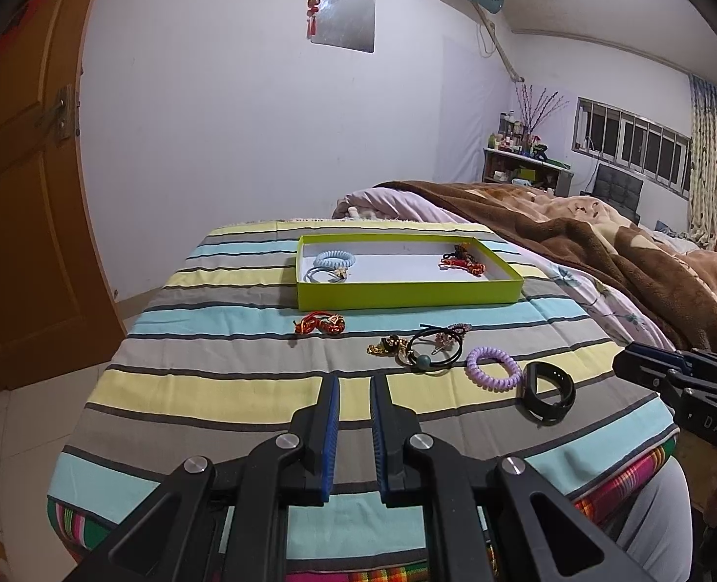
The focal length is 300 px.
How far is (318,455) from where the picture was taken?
0.071m

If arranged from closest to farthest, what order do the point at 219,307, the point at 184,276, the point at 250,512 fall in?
the point at 250,512, the point at 219,307, the point at 184,276

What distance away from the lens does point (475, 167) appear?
2.287 meters

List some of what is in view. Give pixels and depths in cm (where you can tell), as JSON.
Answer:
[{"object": "teal bead", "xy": [424, 364], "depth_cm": 24.8}, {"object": "lime-green tray", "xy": [410, 299], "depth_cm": 32.9}, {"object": "red knotted bracelet", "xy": [320, 324]}, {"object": "purple coil", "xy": [493, 367], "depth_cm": 25.6}, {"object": "black band", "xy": [547, 396]}, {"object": "striped cloth", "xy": [224, 393], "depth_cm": 21.4}]

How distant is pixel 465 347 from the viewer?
0.920 feet

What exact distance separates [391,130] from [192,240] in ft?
4.158

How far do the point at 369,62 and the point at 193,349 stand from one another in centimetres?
170.9

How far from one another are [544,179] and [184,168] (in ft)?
8.554

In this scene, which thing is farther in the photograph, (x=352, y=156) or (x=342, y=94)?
(x=352, y=156)

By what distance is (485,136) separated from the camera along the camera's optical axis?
2.198m

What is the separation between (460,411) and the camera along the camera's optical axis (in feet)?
0.696

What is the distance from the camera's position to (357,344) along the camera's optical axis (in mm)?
279

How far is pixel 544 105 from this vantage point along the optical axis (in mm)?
1963

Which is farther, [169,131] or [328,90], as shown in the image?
[328,90]

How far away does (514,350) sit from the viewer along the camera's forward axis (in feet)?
0.909

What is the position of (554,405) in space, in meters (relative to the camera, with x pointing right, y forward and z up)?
(0.161, 0.194, -0.092)

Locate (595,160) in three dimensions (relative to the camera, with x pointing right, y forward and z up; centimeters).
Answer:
(204.3, 180.5, 116.0)

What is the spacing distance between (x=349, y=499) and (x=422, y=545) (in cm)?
5.3
